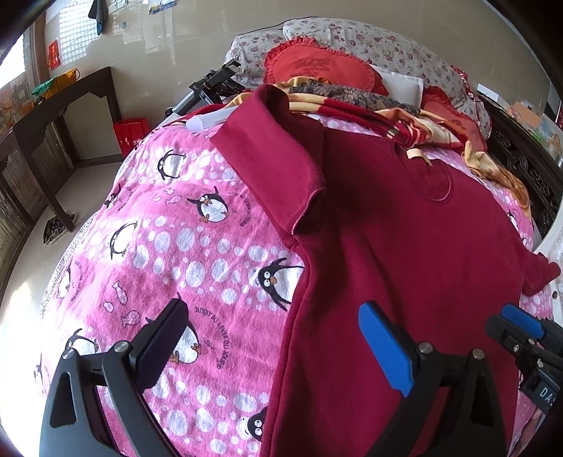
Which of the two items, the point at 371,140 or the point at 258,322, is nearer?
the point at 258,322

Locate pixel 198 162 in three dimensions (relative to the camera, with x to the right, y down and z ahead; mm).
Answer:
(-103, -109, 274)

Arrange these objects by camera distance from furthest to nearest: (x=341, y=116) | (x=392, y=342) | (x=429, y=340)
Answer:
1. (x=341, y=116)
2. (x=429, y=340)
3. (x=392, y=342)

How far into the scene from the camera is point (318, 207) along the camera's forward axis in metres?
0.211

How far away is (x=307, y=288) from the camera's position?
0.598 ft

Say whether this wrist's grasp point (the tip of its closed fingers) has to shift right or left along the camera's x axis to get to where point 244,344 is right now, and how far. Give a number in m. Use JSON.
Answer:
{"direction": "left", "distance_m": 0.023}

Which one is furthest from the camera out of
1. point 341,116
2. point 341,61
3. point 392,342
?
point 341,61

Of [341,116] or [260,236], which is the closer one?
[260,236]

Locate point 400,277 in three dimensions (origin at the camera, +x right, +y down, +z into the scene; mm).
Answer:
(134, 38, 194)

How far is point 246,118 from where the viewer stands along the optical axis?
0.208 metres

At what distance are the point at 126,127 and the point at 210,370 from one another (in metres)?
1.543

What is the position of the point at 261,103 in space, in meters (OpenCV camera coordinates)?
(-0.011, -0.140, 0.189)

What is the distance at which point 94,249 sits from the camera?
0.201m

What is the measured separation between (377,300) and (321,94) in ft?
1.286

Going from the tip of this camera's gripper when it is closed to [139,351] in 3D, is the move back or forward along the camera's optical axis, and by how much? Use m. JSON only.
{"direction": "back", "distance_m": 0.067}

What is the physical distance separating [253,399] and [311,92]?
48.6 cm

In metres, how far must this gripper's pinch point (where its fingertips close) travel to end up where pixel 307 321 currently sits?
0.058

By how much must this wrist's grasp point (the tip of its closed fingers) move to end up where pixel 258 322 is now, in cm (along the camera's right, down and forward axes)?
(-1.1, 3.6, 4.4)

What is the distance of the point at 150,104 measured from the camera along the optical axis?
105.3cm

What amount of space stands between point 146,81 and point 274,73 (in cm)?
98.8

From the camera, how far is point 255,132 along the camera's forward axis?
7.95 inches

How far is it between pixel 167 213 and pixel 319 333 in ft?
0.637

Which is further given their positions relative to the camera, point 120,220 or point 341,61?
point 341,61

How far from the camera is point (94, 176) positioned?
125.5 cm

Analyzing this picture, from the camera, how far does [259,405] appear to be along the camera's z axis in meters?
0.135

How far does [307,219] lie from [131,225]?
193mm

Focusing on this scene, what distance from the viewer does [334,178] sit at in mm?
233
